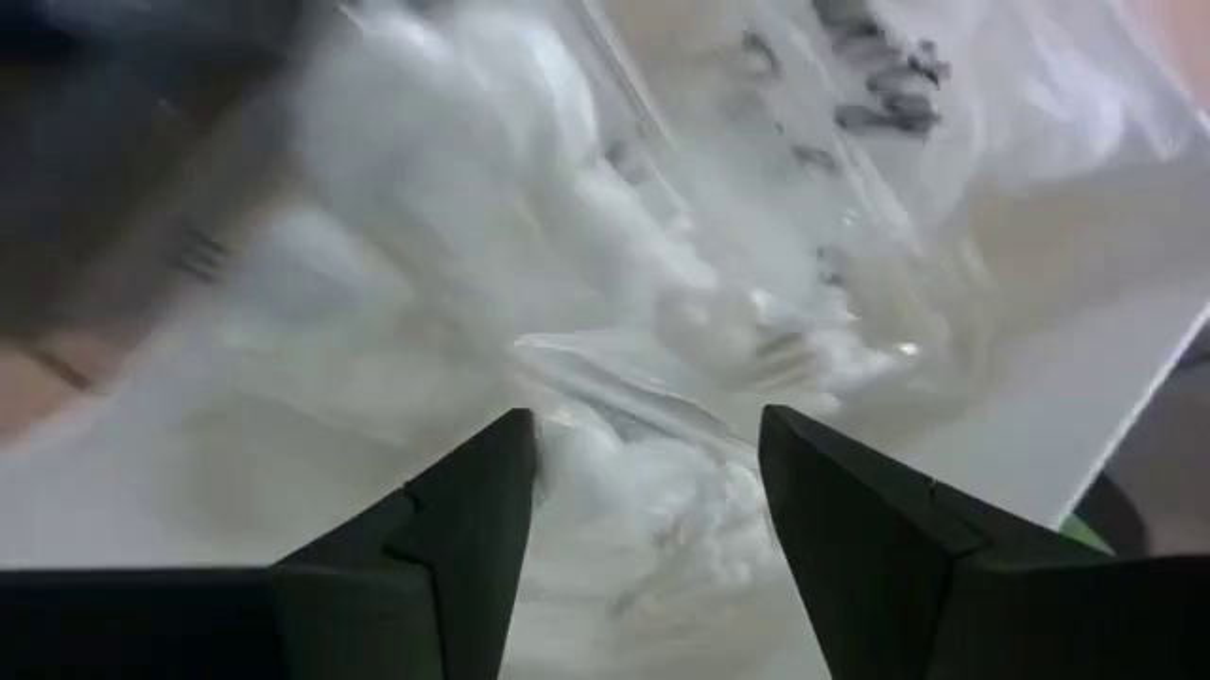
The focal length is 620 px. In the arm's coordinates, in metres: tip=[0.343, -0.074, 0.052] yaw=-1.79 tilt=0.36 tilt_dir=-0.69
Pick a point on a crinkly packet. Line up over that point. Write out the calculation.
Crinkly packet: at (651, 386)
Going straight down, the gripper lands at: (635, 420)
Gap right in the image ≈ 0.004 m
Gap up in the image ≈ 0.007 m
Image right, in the arm's axes = (cos(yaw), sin(yaw)) = (cos(-1.79), sin(-1.79)) = (-0.217, -0.976)
Image up, in the arm's axes = (-sin(yaw), cos(yaw)) = (0.976, -0.217)
Move = gap right × image right + gap up × image up = 0.004 × (-0.217, -0.976) + 0.007 × (0.976, -0.217) = (0.006, -0.005) m
New position = tip + move = (0.343, -0.074) + (0.006, -0.005) = (0.349, -0.079) m
Distance to move = √(0.006² + (-0.005)²) = 0.008 m
Lined up already (within 0.02 m)? 0.008 < 0.02, so yes
